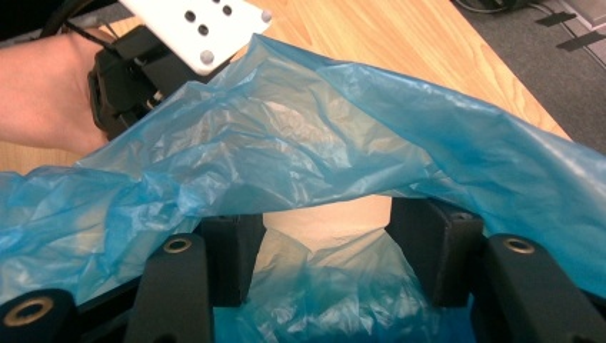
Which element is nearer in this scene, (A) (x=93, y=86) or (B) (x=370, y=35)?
(A) (x=93, y=86)

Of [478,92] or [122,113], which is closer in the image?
[122,113]

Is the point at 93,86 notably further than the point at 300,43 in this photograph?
No

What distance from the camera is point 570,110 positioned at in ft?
3.696

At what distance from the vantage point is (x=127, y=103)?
0.502 feet

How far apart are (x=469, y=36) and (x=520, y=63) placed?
1.061 m

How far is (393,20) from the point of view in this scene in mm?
385

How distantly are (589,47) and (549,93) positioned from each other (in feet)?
1.001

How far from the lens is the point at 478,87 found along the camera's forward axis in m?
0.350

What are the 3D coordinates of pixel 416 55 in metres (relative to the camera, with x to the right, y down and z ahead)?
(0.135, -0.137, 0.366)

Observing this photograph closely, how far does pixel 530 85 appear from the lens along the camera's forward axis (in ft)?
3.794

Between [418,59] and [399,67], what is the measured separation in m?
0.027

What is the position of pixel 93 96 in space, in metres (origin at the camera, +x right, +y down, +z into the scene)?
(-0.103, -0.037, 0.152)

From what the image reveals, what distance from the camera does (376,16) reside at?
387mm

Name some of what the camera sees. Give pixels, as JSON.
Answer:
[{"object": "bag", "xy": [300, 143]}]

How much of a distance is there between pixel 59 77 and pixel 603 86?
163.6cm

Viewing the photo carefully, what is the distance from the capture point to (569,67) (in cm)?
119.0

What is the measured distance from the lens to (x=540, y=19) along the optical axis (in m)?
1.270
